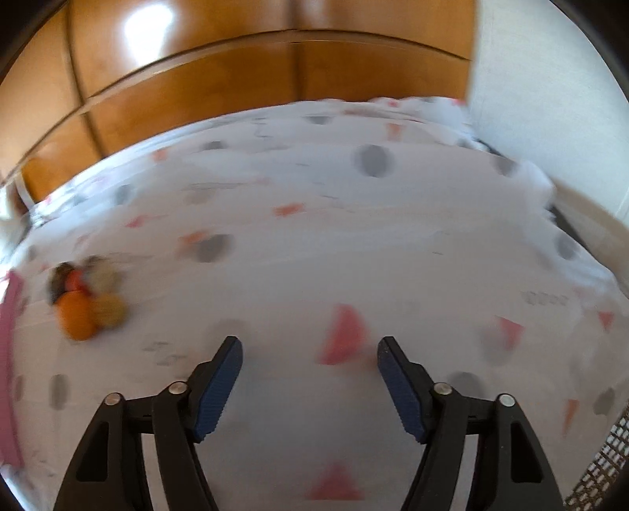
depth check: the surface at (269, 94) beyond the surface at (459, 183)?
(a) Yes (b) No
=> (a)
Camera-to-surface at (184, 390) range?
(a) 68 millimetres (b) 96 millimetres (c) 135 millimetres
=> (a)
Is the surface at (365, 170) less than 100 millimetres from the camera?
(a) No (b) Yes
=> (a)
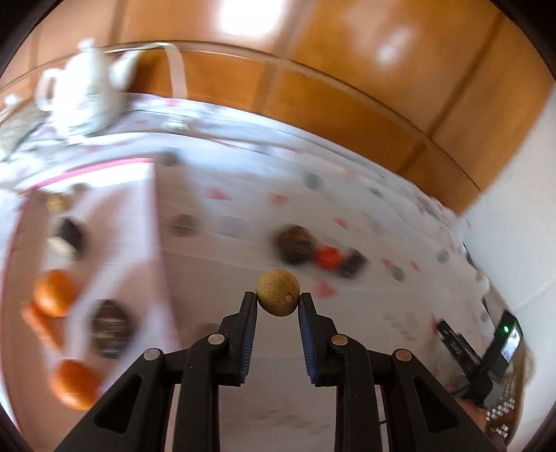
depth check: the surface at (156, 103) beyond the surface at (178, 316)?
(a) No (b) Yes
=> (b)
Camera-to-surface at (177, 78) range?
(a) 581 millimetres (b) 304 millimetres
=> (b)
Is the surface at (343, 170) less than 600 millimetres from the camera?
(a) Yes (b) No
=> (a)
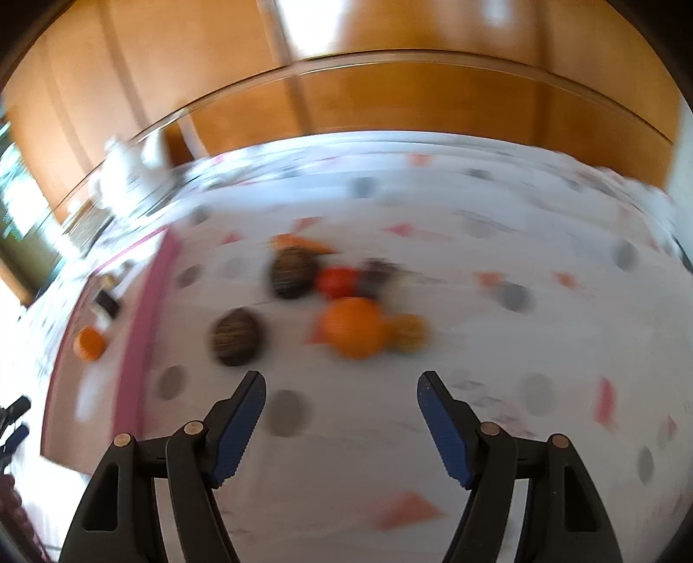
depth check: the surface at (427, 126) beyond the surface at (367, 160)?
(a) Yes (b) No
=> (a)
Camera-to-surface at (360, 417) range?
(a) 140 millimetres (b) 209 millimetres (c) 311 millimetres
=> (a)
Is the surface at (344, 179) less than 400 millimetres from the camera?
(a) Yes (b) No
=> (a)
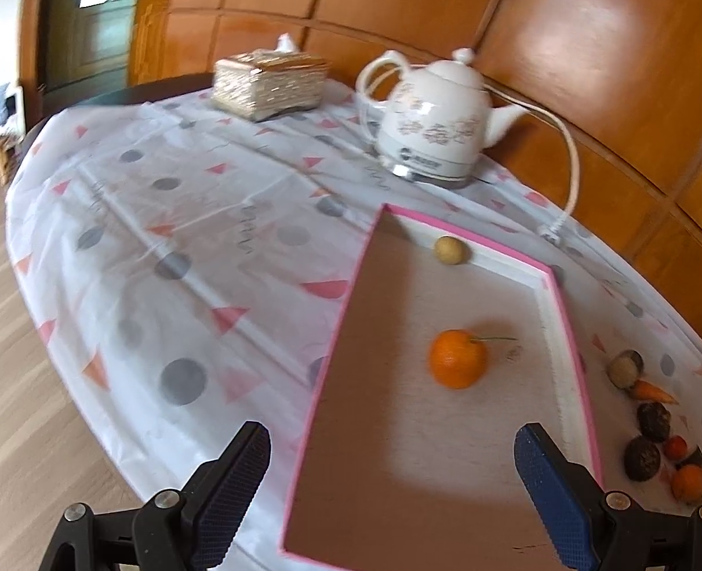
depth check: the surface at (319, 387) beyond the surface at (625, 275)?
(a) Yes (b) No
=> (b)
Camera-to-surface at (523, 51) range?
(a) 1470 millimetres (b) 617 millimetres (c) 400 millimetres (d) 953 millimetres
=> (c)
Is the surface at (450, 154) less than 300 millimetres from the camera?
(a) Yes (b) No
=> (b)
